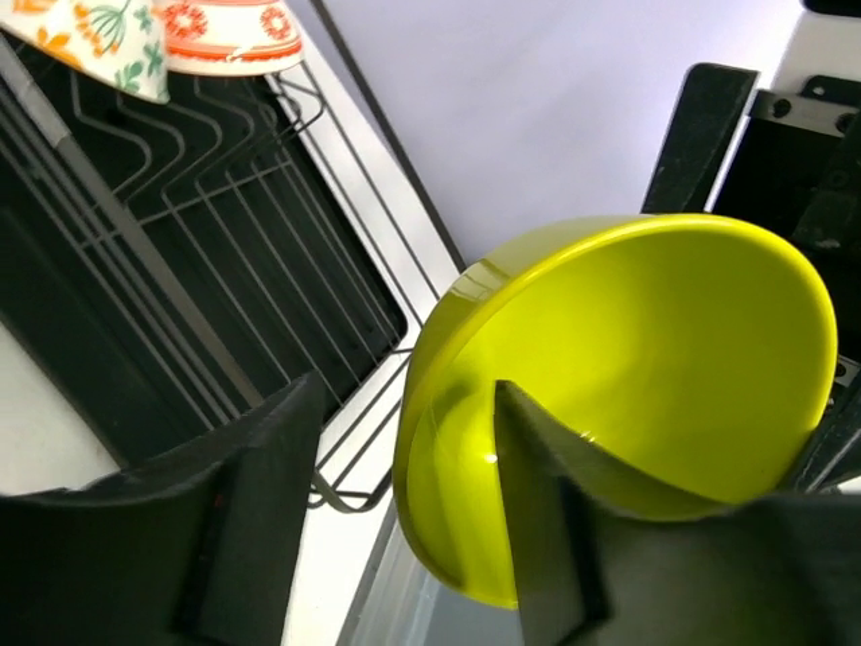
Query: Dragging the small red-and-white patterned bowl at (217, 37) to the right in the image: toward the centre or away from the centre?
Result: Toward the centre
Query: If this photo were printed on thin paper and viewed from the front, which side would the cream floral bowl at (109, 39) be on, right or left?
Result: Left
